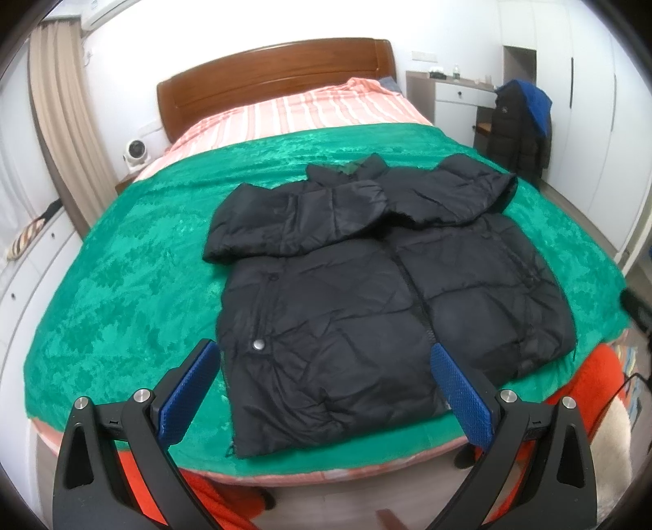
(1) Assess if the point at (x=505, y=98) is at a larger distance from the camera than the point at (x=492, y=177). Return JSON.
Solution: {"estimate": true}
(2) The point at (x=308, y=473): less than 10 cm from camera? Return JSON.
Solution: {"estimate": false}
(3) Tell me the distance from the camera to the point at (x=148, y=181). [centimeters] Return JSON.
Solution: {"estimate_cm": 92.2}
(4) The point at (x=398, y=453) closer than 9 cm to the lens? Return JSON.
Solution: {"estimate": false}
